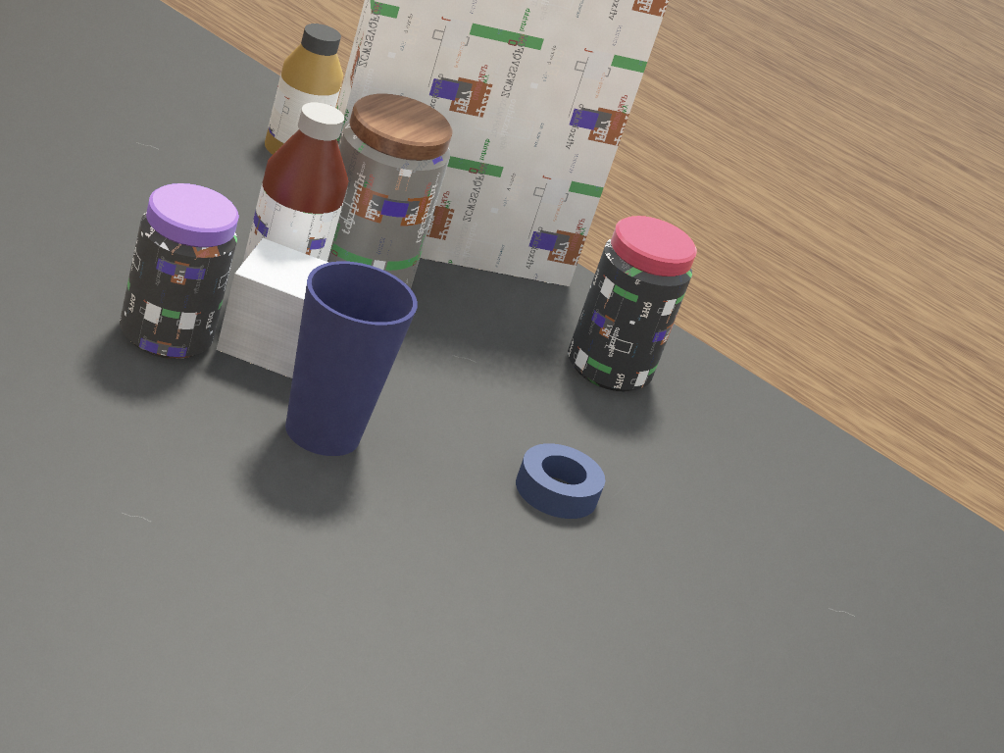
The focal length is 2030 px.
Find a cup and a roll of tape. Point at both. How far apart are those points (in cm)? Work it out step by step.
Cup: pixel (344, 353), depth ≈ 128.9 cm
Roll of tape: pixel (554, 491), depth ≈ 134.8 cm
Offset across the image ≈ 16.3 cm
Depth offset = 134.8 − 128.9 = 5.9 cm
Straight-line distance = √(offset across the image² + depth offset²) = √(16.3² + 5.9²) = 17.3 cm
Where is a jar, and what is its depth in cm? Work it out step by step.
Location: (179, 271)
Edge pixels: (158, 356), (199, 186)
Apparent size = √((199 − 158)² + (356 − 186)²) = 175 px
Physical size ≈ 11.8 cm
Distance from the camera = focal length × physical size / apparent size = 2030 × 11.8 / 175 = 136.9 cm
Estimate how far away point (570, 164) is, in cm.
155.7
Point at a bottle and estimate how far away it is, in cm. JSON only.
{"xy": [305, 81], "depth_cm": 162.4}
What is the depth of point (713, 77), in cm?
418.2
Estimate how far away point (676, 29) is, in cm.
434.4
